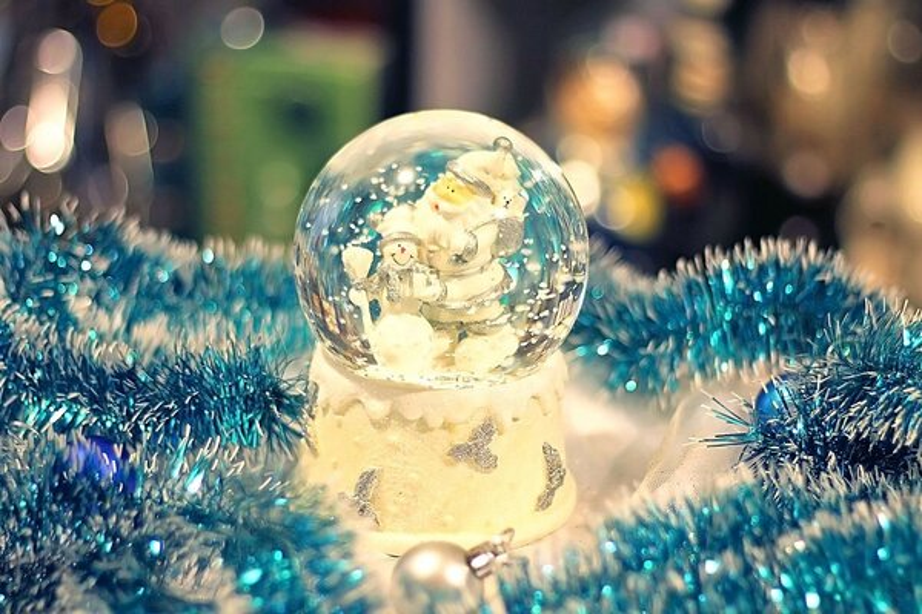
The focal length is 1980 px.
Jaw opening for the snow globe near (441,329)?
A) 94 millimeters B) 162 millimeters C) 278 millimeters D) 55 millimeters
D
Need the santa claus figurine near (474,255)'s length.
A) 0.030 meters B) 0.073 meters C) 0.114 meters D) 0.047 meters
D
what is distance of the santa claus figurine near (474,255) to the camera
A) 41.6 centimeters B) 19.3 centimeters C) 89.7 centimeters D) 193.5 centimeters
A
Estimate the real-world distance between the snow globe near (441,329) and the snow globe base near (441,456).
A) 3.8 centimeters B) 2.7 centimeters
B
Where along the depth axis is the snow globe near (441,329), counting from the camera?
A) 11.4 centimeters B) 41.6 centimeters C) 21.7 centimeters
B
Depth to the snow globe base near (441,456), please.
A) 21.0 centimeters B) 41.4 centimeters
B
